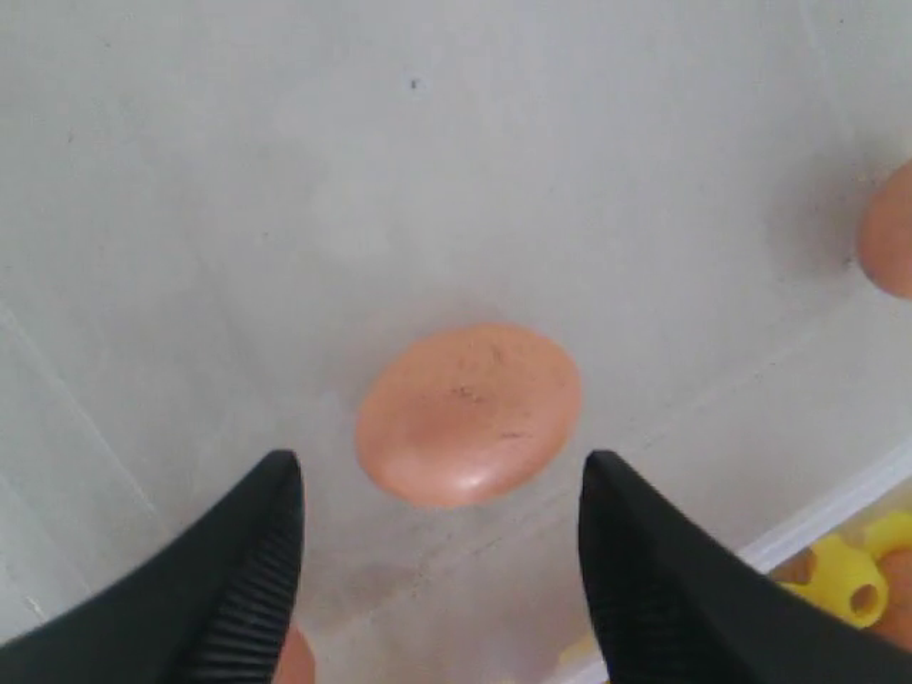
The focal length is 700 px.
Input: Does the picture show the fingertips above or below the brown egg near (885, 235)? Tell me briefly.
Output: The fingertips appear below the brown egg near (885, 235) in the picture.
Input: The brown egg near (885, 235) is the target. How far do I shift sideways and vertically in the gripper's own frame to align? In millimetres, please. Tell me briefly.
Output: You'd move 116 mm right and 25 mm up.
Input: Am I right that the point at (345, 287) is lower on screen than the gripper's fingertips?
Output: No.
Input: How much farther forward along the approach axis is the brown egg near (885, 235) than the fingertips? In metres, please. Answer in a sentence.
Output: The remaining forward travel before the fingers are even with the brown egg near (885, 235) is 0.081 m.
